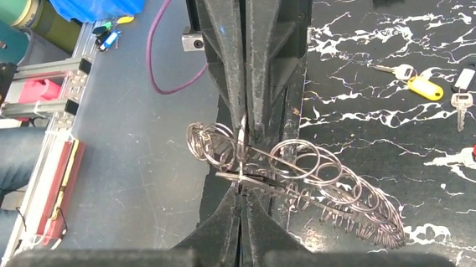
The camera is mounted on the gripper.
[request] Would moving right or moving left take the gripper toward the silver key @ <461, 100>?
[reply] Right.
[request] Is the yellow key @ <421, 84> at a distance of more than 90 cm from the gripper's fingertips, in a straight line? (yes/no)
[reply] No.
